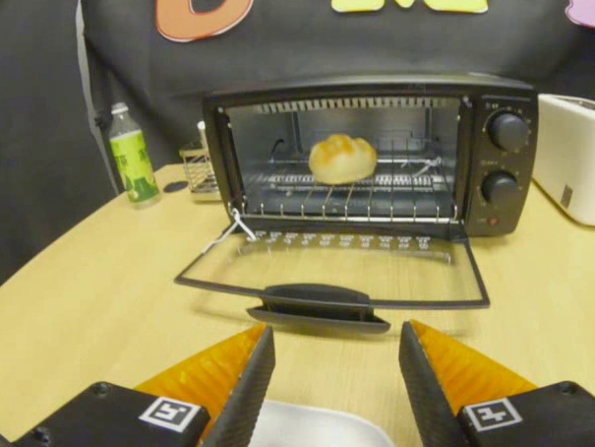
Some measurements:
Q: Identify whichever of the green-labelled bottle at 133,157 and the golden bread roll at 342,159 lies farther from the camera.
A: the green-labelled bottle
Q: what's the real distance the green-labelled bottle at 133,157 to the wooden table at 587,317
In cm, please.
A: 64.8 centimetres
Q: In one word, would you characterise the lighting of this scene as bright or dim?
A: Bright
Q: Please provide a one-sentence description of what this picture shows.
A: A gripper with black and orange fingers faces an open black toaster oven holding a bread roll on its rack, set on a light wooden table with a green-labelled bottle to the left.
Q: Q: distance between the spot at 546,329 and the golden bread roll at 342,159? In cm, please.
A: 26.8 centimetres
